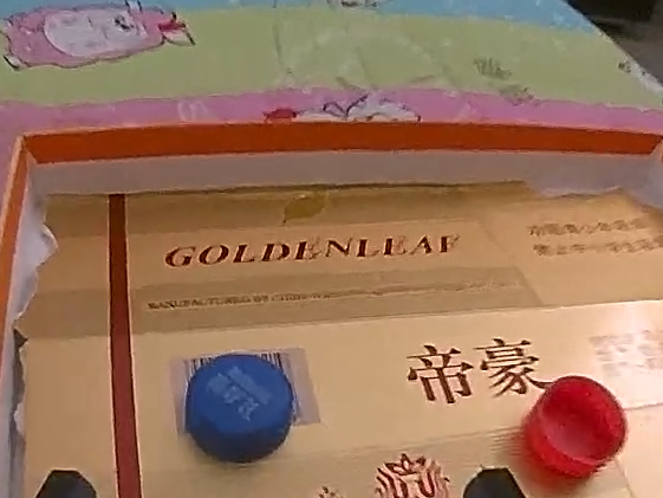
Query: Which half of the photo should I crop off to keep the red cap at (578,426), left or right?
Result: left
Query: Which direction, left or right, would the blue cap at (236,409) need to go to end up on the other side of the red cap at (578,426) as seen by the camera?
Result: right
